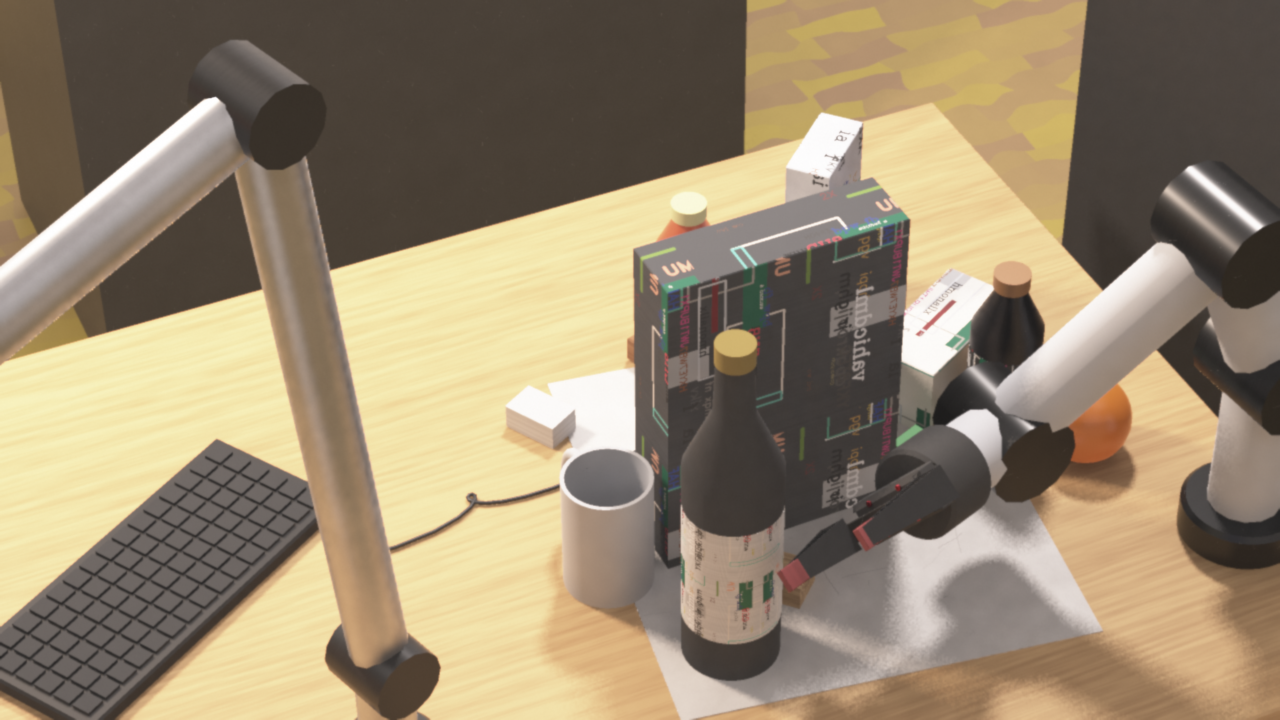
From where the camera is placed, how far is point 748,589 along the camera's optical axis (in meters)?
2.21

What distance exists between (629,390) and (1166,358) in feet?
2.12

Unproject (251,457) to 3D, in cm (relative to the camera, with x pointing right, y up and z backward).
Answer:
(-31.5, -7.9, -244.9)

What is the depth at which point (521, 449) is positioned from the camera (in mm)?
2474

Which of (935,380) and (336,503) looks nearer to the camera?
(336,503)

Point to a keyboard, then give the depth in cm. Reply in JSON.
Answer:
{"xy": [154, 585], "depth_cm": 233.3}

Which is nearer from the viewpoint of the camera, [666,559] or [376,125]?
[666,559]

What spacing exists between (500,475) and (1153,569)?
0.53 metres

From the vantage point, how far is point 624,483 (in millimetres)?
2337

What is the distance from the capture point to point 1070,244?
9.957 ft

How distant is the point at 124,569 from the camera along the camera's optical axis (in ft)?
7.71

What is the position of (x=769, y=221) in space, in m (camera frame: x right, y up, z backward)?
(0.096, 0.103, -2.246)

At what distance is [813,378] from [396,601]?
407mm

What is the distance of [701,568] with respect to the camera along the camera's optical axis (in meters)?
2.21

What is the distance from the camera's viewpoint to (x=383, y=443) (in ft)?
8.14

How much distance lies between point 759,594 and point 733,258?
248 millimetres

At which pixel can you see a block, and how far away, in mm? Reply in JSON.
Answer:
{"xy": [540, 417], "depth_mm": 2469}

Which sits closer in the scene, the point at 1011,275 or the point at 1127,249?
the point at 1011,275

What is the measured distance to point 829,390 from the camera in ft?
7.62
